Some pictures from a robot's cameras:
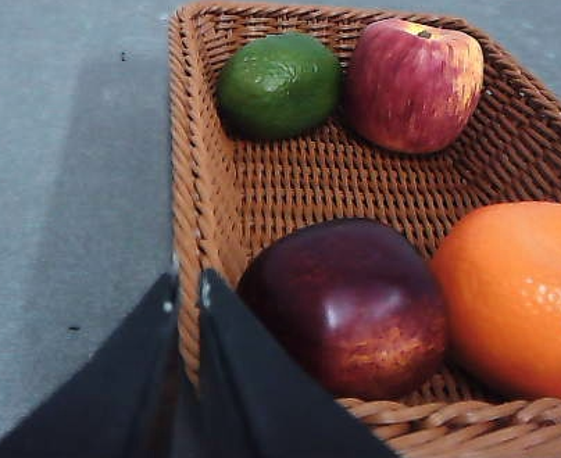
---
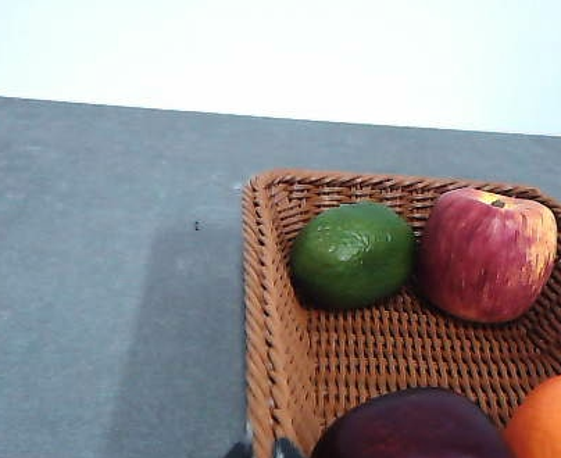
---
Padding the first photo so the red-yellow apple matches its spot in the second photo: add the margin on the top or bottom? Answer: top
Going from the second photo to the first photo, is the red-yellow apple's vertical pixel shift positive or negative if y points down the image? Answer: negative
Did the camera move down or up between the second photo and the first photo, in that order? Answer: down
